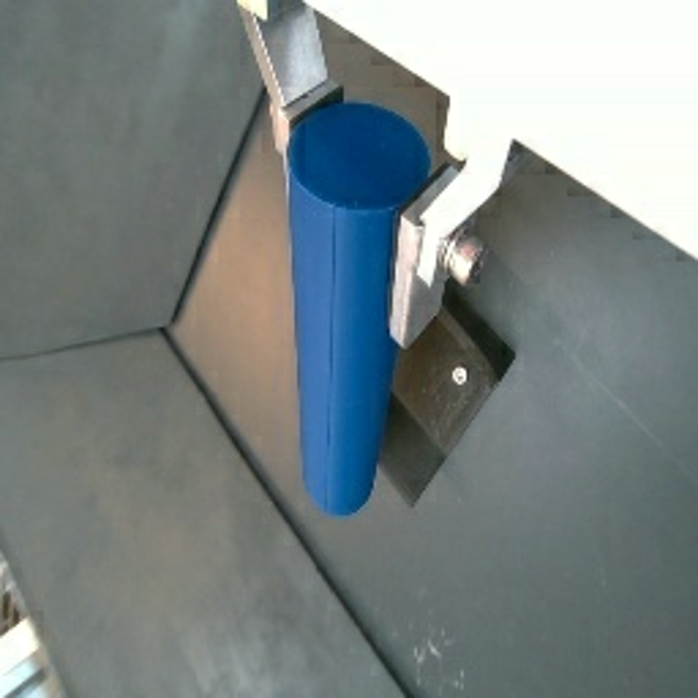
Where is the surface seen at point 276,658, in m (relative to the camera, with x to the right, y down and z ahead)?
(-0.055, 0.200, 0.364)

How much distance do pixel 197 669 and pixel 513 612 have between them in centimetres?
26.2

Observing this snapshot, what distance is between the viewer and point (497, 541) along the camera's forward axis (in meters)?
0.318

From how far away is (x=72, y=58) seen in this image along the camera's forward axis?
1.120 feet

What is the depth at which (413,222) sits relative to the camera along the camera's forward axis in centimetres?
10.7

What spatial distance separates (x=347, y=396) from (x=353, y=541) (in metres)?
0.245

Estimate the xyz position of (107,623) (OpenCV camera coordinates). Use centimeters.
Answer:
(-20.4, 18.0, 36.8)

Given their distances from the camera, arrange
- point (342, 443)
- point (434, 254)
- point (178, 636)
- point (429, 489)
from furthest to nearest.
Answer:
point (178, 636)
point (429, 489)
point (342, 443)
point (434, 254)

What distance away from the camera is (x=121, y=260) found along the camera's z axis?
0.419 metres

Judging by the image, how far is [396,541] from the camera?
0.359 metres

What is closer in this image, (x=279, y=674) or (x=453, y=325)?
(x=453, y=325)

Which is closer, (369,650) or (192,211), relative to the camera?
(369,650)

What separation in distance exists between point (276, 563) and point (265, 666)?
6.4 cm

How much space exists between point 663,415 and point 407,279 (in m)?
0.235

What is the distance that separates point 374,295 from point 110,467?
37.8cm

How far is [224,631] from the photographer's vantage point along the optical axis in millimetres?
370

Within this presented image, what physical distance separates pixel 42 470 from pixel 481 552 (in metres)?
0.407

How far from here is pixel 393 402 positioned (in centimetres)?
33.6

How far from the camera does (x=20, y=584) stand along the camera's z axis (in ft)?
1.242

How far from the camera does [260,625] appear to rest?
0.372 m

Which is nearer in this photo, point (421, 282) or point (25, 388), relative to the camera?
point (421, 282)

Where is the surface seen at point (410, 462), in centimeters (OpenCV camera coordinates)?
(5.2, 6.4, 31.9)

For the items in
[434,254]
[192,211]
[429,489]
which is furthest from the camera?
[192,211]
